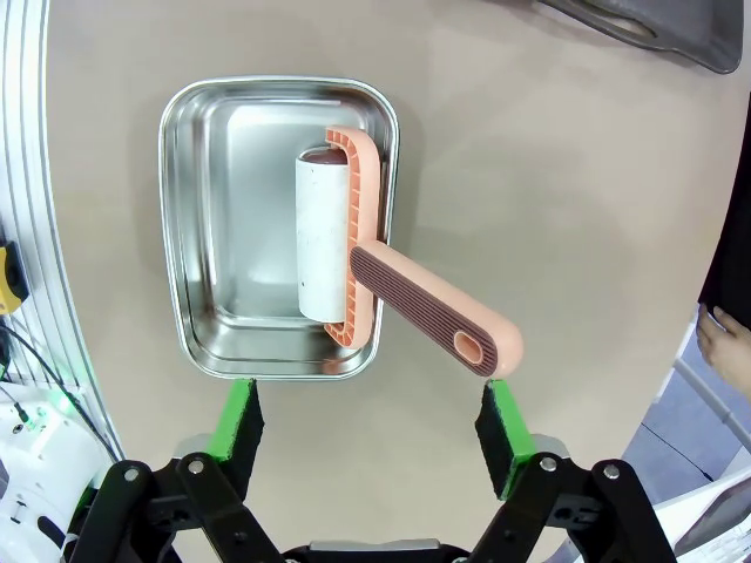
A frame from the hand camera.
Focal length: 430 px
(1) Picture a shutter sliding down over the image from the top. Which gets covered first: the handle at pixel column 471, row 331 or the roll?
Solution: the roll
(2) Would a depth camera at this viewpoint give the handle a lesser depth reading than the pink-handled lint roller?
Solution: yes
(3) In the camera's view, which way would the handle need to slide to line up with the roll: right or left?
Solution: left
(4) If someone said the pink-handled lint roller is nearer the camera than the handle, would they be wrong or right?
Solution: wrong
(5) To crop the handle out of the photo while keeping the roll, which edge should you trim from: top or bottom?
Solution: bottom
